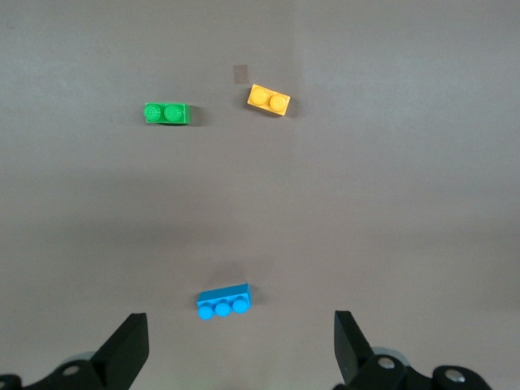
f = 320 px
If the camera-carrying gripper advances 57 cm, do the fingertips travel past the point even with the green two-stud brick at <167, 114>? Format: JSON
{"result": true}
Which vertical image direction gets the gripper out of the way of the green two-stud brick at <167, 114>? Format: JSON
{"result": "down"}
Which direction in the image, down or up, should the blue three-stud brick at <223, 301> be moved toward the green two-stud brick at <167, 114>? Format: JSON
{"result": "up"}
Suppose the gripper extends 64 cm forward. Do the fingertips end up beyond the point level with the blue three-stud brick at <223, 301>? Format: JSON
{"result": true}
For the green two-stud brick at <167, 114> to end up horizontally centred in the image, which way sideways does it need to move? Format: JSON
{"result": "right"}
